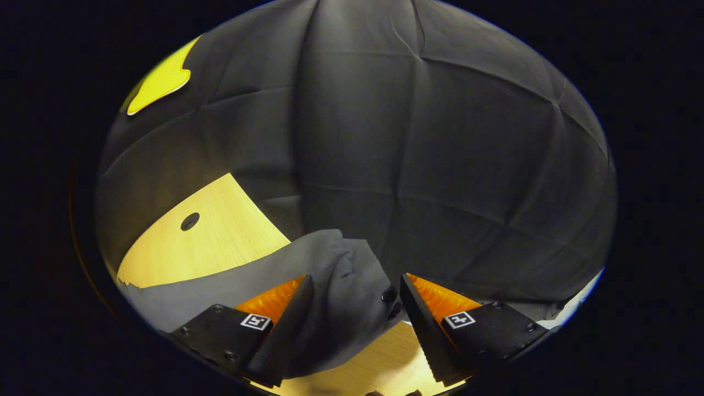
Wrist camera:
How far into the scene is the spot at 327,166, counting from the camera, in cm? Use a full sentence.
Along the camera's viewing axis, the spot at 327,166 is 47.3 cm out.
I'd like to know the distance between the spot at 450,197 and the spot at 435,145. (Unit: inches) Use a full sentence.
The segment joining the spot at 450,197 and the spot at 435,145 has a length of 6.0 in.
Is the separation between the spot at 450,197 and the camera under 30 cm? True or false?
False.
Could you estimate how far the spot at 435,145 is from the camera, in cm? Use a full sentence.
From the lens, the spot at 435,145 is about 35.0 cm away.
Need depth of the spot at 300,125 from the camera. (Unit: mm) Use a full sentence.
The range from the camera to the spot at 300,125 is 422 mm.
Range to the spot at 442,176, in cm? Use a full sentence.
Relative to the camera, the spot at 442,176 sits at a depth of 38.2 cm.
